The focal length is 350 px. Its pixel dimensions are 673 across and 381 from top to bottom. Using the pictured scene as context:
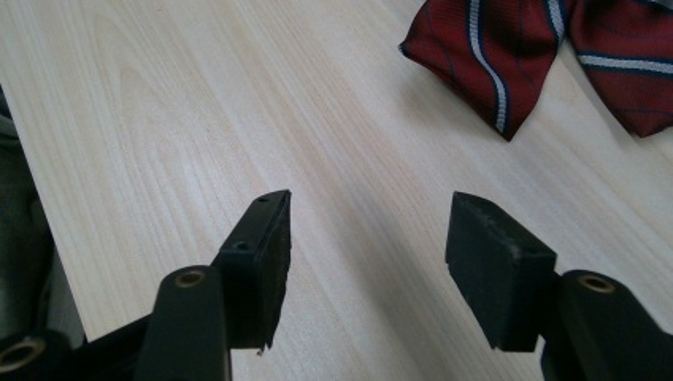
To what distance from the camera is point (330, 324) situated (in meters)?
0.14

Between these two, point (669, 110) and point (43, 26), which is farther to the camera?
point (43, 26)

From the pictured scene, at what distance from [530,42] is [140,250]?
0.646 feet

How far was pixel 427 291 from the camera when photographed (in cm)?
13.9

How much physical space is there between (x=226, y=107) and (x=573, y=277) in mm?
156

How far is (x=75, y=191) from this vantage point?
17.5cm

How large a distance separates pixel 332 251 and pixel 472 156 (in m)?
0.07

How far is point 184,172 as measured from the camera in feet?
0.55

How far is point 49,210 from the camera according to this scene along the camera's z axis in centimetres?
17.5

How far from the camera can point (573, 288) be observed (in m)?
0.06

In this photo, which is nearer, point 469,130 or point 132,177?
point 469,130

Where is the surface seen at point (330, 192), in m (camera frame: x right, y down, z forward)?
(-0.002, 0.001, 0.154)

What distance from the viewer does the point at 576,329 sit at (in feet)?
0.19

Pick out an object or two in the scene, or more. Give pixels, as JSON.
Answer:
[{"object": "red tie", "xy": [508, 54]}]

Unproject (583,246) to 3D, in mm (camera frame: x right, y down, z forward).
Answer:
(96, 22, 133)

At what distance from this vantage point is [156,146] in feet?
0.57

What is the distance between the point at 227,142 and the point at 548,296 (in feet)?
0.47

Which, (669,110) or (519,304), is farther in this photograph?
(669,110)
